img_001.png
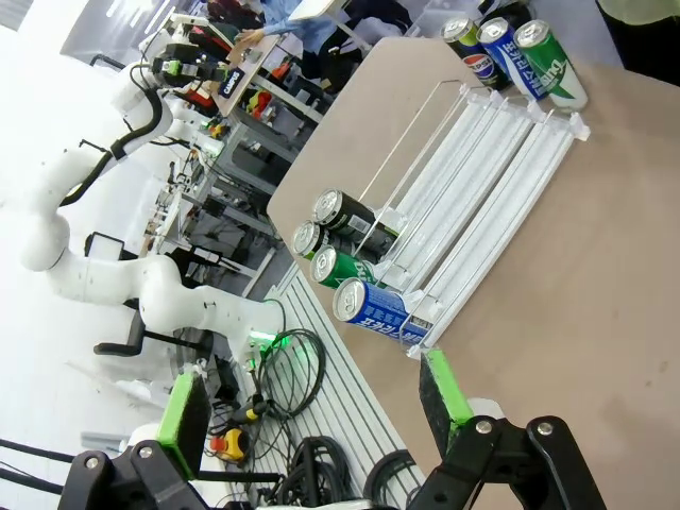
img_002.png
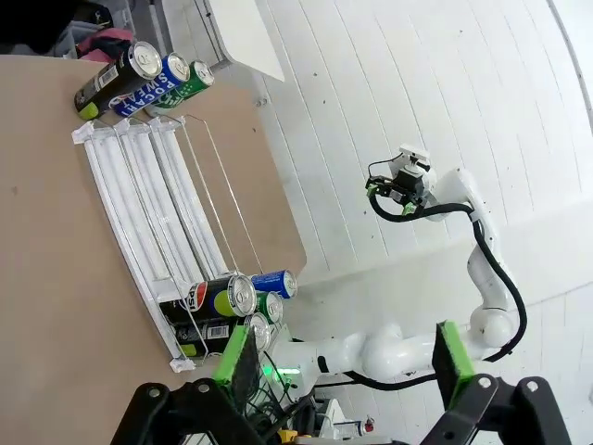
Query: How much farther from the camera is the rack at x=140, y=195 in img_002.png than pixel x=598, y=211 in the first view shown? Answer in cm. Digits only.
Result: 10.0
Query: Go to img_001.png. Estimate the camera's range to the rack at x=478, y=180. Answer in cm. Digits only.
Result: 52.3
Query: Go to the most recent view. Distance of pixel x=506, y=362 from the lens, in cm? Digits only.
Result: 182.9
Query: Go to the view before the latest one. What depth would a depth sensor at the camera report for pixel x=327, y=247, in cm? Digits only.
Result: 50.5
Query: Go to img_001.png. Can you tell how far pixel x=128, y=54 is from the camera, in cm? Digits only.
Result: 435.8
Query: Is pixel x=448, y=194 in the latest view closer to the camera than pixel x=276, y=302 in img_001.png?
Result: yep
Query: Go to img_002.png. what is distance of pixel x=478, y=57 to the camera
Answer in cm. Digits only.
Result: 151.6
